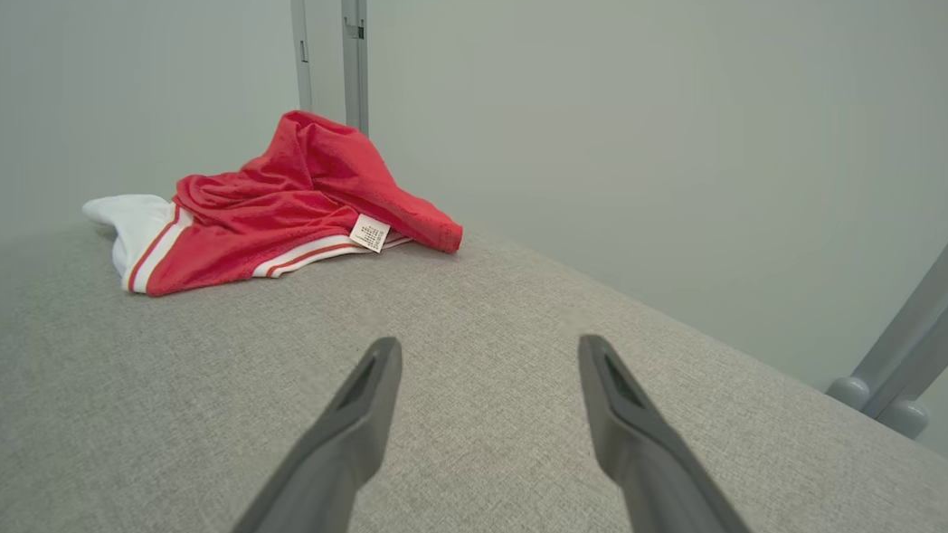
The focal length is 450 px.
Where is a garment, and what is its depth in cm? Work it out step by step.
Pixel: (254, 221)
Edge pixels: (98, 221), (392, 179)
Apparent size = sqrt((392 - 98)**2 + (221 - 179)**2) = 297 px
Physical size ~ 22.8 cm
Distance = focal length * physical size / apparent size = 450 * 22.8 / 297 = 34.5 cm
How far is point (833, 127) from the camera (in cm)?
46.7
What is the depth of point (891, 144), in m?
0.440
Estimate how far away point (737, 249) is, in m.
0.575
